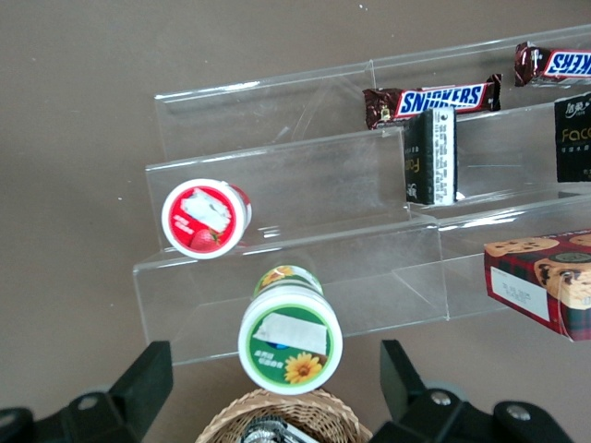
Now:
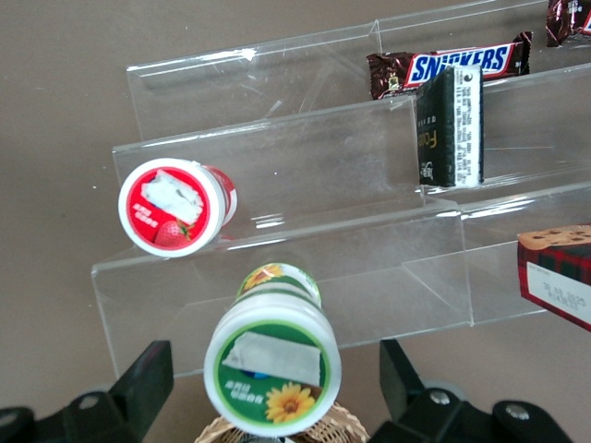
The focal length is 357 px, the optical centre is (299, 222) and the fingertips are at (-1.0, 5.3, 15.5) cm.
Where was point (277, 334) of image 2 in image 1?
[294, 315]
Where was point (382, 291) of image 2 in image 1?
[374, 290]
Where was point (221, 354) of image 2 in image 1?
[252, 330]
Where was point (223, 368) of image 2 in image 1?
[253, 340]
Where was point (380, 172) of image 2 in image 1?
[373, 190]
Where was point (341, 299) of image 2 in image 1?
[339, 296]
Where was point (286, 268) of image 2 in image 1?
[296, 269]
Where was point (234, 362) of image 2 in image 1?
[262, 335]
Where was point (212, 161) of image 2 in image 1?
[231, 179]
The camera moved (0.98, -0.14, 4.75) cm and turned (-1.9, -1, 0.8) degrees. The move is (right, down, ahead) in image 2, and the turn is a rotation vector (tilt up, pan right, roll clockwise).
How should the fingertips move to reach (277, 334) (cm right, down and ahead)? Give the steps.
Match in image 1: (294, 315)
Lens distortion: small
With the camera's turn undone = (294, 315) rotated by (1.9, 1, -0.8) degrees = (301, 302)
Shift in y = 302 − 334 = -32 px
Pixels from centre = 302 − 222 = 80 px
Depth = (focal length × move down − pixels from centre × move ahead) / shift = (357 × (-0.14) − 80 × 4.75) / (-32) = (-49.98 − 380) / (-32) = -429.98 / (-32) = 13.4 cm
Right of the camera = (x − centre x) × depth / focal length = (277 − 299) × 13.4 / 357 = -0.8 cm
Down from the camera = (y − centre y) × depth / focal length = (334 − 222) × 13.4 / 357 = 4.2 cm
Offset = (right, down, depth) − fingertips = (-0.8, 4.2, 13.4) − (-1.0, 5.3, 15.5) = (0.2, -1.1, -2.1) cm
Is that point where the fingertips would close? maybe
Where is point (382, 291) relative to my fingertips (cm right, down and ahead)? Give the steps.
Match in image 1: (374, 290)
Lens distortion: small
With the camera's turn undone = (374, 290) rotated by (1.9, 1, -0.8) degrees = (381, 277)
Shift in y = 277 − 291 = -14 px
Pixels from centre = 277 − 222 = 55 px
Depth = (focal length × move down − pixels from centre × move ahead) / shift = (357 × (-0.14) − 55 × 4.75) / (-14) = (-49.98 − 261.25) / (-14) = -311.23 / (-14) = 22.2 cm
Right of the camera = (x − centre x) × depth / focal length = (382 − 299) × 22.2 / 357 = 5.2 cm
Down from the camera = (y − centre y) × depth / focal length = (291 − 222) × 22.2 / 357 = 4.3 cm
Offset = (right, down, depth) − fingertips = (5.2, 4.3, 22.2) − (-1.0, 5.3, 15.5) = (6.2, -1.0, 6.7) cm
Is that point where the fingertips would close? no
